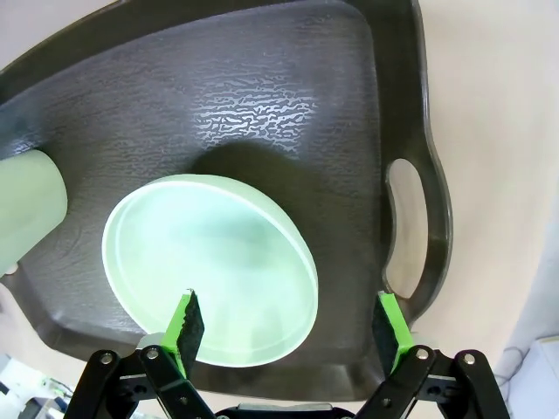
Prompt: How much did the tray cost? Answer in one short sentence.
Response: I can't tell the tray's price from a photo.

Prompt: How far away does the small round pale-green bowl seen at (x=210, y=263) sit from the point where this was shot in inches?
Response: 7.2 inches.

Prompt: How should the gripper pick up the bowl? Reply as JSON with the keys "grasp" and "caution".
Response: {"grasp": "pinch the rim with one finger inside and one outside", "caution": "grip gently and keep it level while lifting"}

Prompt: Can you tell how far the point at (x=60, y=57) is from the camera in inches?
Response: 6.0 inches.

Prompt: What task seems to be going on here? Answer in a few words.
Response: Handling dishes on a tray

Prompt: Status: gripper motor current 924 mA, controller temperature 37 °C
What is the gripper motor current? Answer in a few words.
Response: 924 mA

